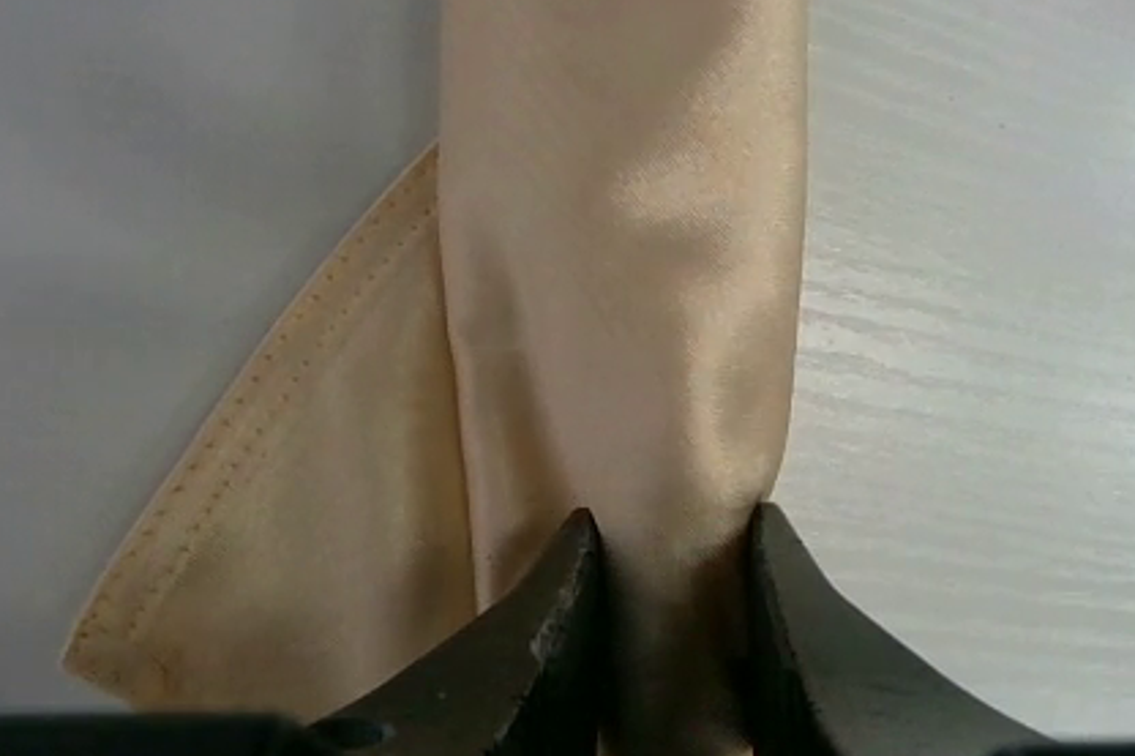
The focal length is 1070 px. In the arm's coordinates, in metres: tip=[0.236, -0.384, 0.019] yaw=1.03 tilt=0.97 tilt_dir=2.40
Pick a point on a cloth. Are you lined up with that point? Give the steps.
Cloth: at (552, 323)
Spot straight below the gripper: (668, 531)
Gap right in the picture ≈ -0.018 m
Gap up in the picture ≈ 0.028 m
Picture right, in the arm's axes = (cos(yaw), sin(yaw)) = (cos(1.03), sin(1.03)) = (0.515, 0.857)
Picture up, in the arm's axes = (-sin(yaw), cos(yaw)) = (-0.857, 0.515)
Move = gap right · picture right + gap up · picture up = -0.018 · (0.515, 0.857) + 0.028 · (-0.857, 0.515) = (-0.033, -0.001) m
Target = tip + move = (0.236, -0.384) + (-0.033, -0.001) = (0.203, -0.385) m
Length of the move = √((-0.033)² + (-0.001)²) = 0.033 m
Lined up (within 0.02 m)? 0.033 ≥ 0.02, so no
